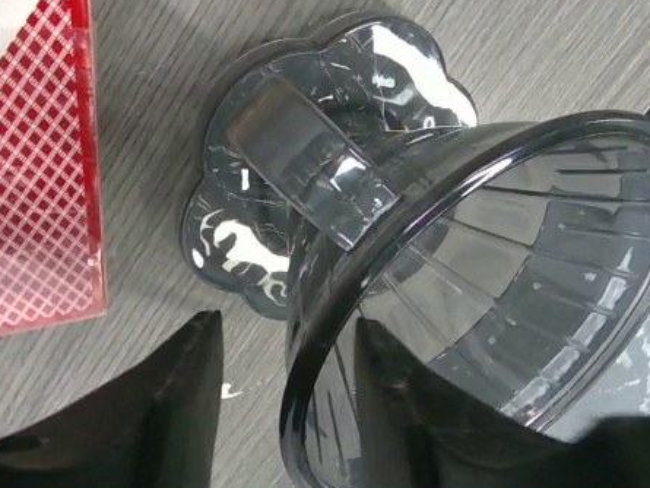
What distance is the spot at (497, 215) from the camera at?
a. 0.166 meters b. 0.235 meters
a
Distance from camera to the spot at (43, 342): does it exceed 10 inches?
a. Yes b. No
b
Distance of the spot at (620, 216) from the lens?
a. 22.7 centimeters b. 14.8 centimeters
b
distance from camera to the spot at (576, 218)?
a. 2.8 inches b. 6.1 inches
b
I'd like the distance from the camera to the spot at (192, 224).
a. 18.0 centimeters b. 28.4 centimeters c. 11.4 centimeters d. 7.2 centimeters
a
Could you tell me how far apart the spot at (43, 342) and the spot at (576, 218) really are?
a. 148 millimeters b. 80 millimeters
a
